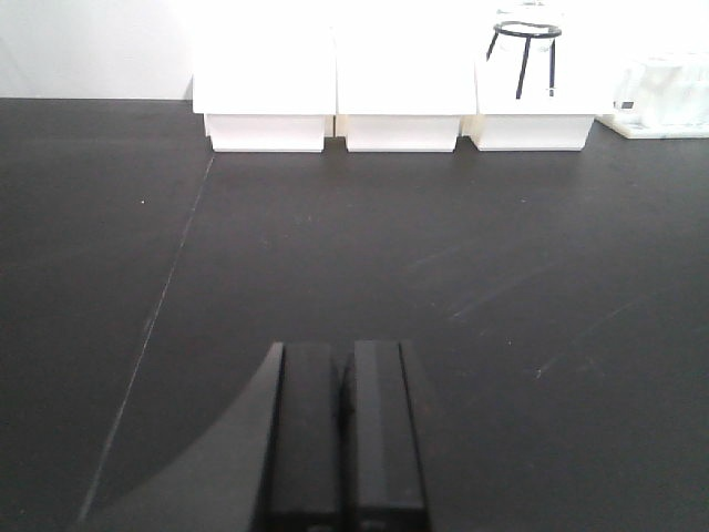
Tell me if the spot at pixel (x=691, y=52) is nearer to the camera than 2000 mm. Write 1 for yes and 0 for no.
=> 1
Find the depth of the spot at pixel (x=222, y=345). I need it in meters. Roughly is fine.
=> The camera is 0.35 m from the spot at pixel (x=222, y=345).
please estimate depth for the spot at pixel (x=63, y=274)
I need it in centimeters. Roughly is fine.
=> Approximately 42 cm.
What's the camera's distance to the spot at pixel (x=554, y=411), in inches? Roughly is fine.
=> It's about 12 in away.
